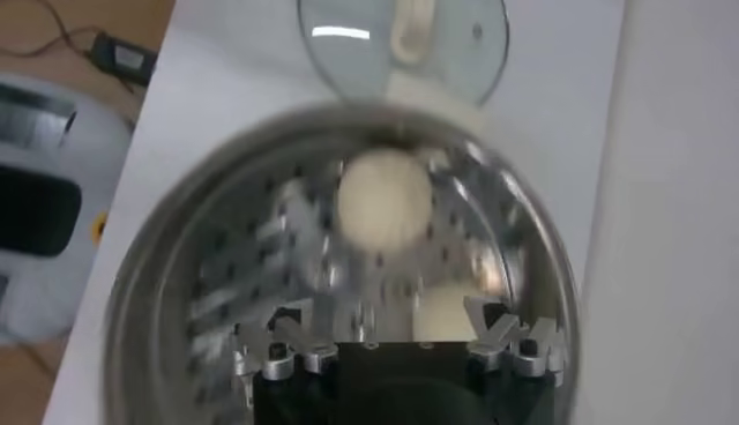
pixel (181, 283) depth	266 millimeters
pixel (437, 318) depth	294 millimeters
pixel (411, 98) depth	454 millimeters
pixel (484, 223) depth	303 millimeters
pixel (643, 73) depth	525 millimeters
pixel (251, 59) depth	444 millimeters
